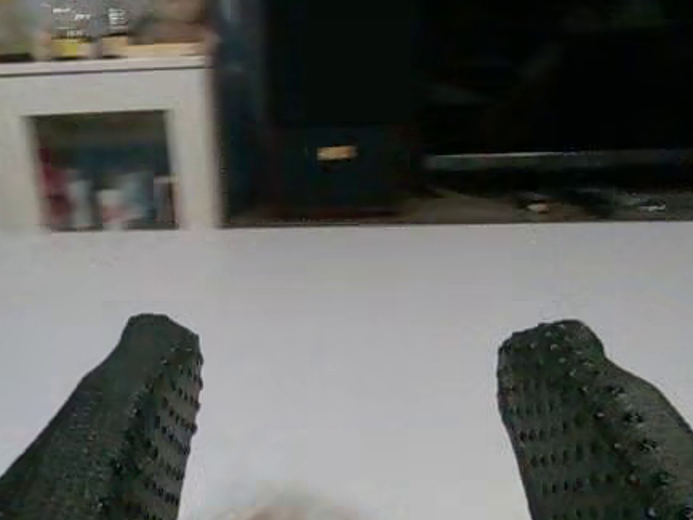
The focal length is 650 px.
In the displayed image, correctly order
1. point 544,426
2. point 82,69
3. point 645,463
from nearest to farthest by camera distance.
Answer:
point 645,463 → point 544,426 → point 82,69

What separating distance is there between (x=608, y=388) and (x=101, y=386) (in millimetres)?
61

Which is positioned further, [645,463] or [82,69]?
[82,69]

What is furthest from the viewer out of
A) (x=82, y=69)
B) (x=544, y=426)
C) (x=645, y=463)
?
(x=82, y=69)

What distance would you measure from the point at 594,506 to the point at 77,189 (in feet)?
3.65

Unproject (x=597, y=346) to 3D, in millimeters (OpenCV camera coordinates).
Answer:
(34, 12, 88)

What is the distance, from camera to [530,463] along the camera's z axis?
9.6cm

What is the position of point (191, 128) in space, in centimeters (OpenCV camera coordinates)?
(-24.1, -20.2, 99.5)

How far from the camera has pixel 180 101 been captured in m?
0.98

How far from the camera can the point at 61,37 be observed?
1.19 m

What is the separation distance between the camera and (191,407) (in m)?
0.09

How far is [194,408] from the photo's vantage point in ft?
0.31

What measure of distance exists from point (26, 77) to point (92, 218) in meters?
0.24

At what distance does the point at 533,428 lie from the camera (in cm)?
9.4

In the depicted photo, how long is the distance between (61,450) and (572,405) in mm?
60

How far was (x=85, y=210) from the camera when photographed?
1.07 metres

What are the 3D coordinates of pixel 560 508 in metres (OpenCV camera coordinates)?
(0.028, 0.033, 0.084)

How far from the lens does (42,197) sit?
102.1 centimetres

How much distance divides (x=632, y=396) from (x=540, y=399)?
0.02 metres

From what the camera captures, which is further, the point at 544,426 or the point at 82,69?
the point at 82,69

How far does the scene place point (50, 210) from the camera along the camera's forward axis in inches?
40.73
